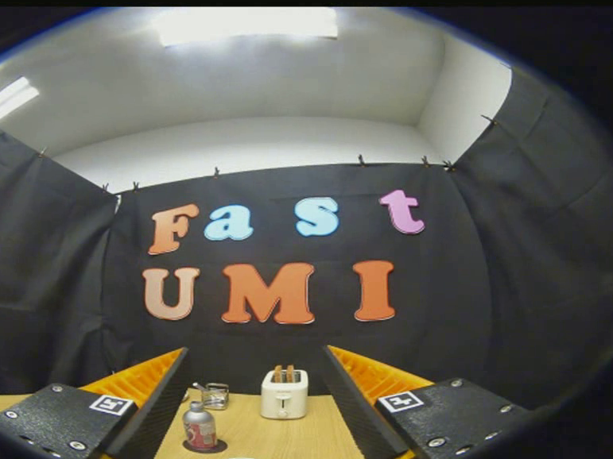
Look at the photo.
Q: Can you tell how far the dark round coaster at [219, 446] is from the camera? Give it in centimeters.
A: 42.7 cm from the camera.
Q: how much further is point [220, 241] than the white toaster at [284, 394] from the cam
Give it in centimeters.
A: Around 60.9 cm, I think.
Q: Looking at this photo, what's the depth of the wooden table at [301, 449]? Give it in centimeters.
A: It's about 43.8 cm away.
Q: How much distance separates the camera from point [98, 246]? Give it in centimeters.
A: About 121.1 cm from the camera.
Q: From the camera's point of view, which is nearer: point [57, 207] or point [228, 447]?
A: Point [228, 447].
Q: i need the depth for point [339, 210]
Give it in centimeters.
A: Around 124.2 cm.
Q: What distance separates point [359, 174] from the camera? Give it in centimeters.
A: Depth: 134.5 cm.
